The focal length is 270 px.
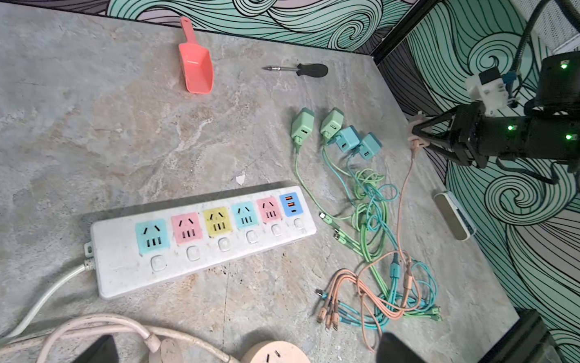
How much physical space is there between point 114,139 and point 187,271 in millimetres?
200

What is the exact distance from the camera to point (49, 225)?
0.882 feet

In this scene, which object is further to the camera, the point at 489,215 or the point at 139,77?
the point at 489,215

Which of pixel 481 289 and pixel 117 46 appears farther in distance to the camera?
pixel 481 289

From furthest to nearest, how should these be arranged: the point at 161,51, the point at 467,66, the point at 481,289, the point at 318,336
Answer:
the point at 467,66
the point at 481,289
the point at 161,51
the point at 318,336

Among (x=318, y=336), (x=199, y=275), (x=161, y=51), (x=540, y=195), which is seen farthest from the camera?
(x=540, y=195)

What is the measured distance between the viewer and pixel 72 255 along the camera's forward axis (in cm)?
27.0

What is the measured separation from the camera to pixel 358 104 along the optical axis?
716mm

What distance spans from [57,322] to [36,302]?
0.031m

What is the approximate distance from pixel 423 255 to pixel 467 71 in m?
0.459

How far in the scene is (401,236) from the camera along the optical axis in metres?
0.585

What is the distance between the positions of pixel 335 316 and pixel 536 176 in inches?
22.77

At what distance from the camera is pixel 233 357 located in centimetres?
32.1

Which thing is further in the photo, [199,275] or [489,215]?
[489,215]

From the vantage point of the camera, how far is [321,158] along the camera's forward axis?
1.829 ft

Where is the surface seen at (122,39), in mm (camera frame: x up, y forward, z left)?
(222, 424, 280)

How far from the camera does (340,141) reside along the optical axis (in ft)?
1.949

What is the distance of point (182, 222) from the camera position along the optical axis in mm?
324

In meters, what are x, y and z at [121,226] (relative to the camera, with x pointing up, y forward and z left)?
(-0.048, 0.283, 0.190)

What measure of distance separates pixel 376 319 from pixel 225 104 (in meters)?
0.417

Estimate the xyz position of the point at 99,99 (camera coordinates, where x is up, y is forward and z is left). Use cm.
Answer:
(11.1, 36.0, 27.5)

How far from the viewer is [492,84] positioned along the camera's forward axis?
0.505m

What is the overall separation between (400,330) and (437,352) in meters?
0.081
